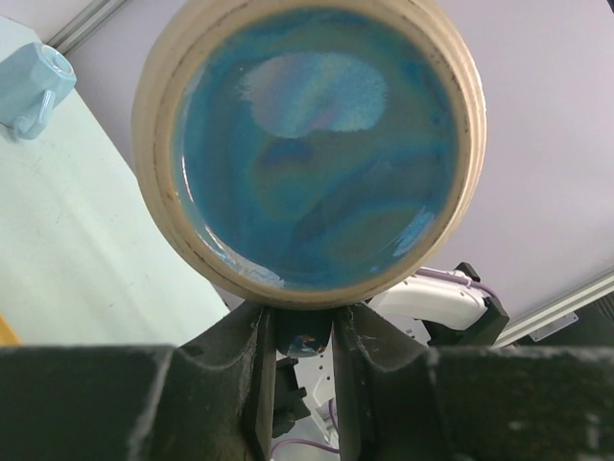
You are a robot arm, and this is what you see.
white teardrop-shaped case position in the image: not visible
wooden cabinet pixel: not in view
